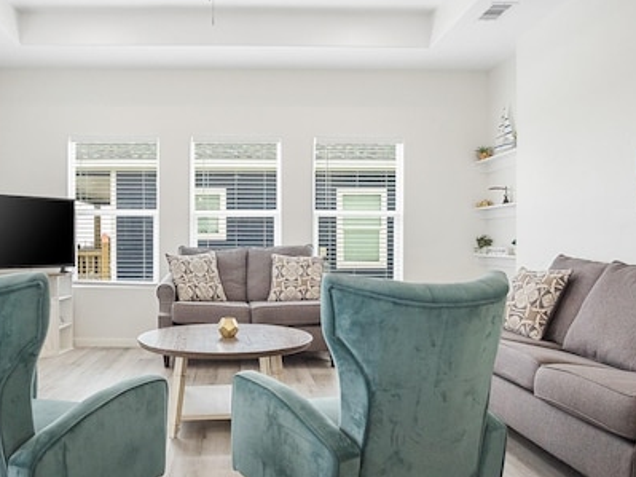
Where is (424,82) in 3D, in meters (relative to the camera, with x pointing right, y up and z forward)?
(1.06, 1.59, 5.82)

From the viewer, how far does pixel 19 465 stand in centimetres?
127

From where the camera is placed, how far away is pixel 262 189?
18.8 ft

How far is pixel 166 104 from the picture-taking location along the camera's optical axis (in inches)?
215

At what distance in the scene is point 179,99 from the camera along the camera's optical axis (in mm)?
5472

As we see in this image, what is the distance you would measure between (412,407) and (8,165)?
17.1 ft

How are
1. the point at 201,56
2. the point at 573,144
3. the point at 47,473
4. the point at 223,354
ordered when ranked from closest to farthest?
1. the point at 47,473
2. the point at 223,354
3. the point at 573,144
4. the point at 201,56

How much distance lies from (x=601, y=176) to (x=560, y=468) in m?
2.08

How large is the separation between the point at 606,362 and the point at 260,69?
13.4 feet

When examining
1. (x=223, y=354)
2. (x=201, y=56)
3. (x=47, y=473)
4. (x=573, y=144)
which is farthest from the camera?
(x=201, y=56)

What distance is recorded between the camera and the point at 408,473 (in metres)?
1.56

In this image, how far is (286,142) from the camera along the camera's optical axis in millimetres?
5630

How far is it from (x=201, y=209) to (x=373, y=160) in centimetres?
188

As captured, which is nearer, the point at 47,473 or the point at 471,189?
the point at 47,473

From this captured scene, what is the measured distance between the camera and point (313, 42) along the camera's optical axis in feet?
16.2

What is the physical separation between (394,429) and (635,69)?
307cm

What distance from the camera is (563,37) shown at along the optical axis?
4.32 metres

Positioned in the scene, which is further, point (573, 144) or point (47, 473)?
point (573, 144)

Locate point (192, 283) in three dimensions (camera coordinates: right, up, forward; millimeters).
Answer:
(-1122, -395, 4730)

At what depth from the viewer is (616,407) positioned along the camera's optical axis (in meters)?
2.03

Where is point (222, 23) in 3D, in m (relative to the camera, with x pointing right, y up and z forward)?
(-0.85, 1.88, 4.77)

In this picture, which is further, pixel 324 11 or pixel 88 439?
pixel 324 11

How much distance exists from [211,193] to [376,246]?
1.84 metres
